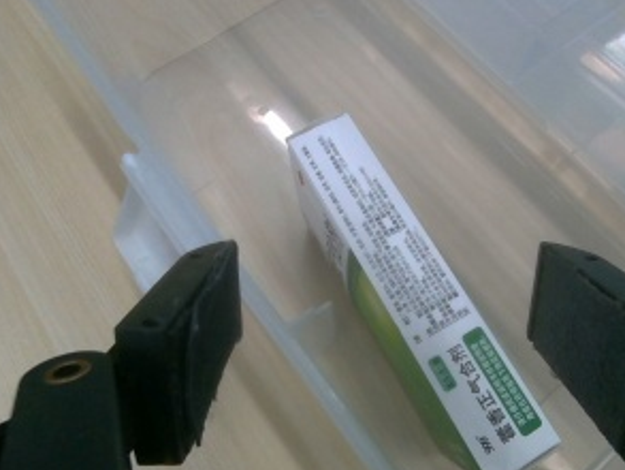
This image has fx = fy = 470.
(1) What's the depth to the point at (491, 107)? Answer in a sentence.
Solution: That's 293 mm.
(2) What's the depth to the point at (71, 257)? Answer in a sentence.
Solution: That's 276 mm.
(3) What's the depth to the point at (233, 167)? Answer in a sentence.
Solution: That's 290 mm.
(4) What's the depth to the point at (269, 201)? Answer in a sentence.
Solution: That's 280 mm.
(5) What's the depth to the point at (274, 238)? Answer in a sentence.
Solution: That's 272 mm.
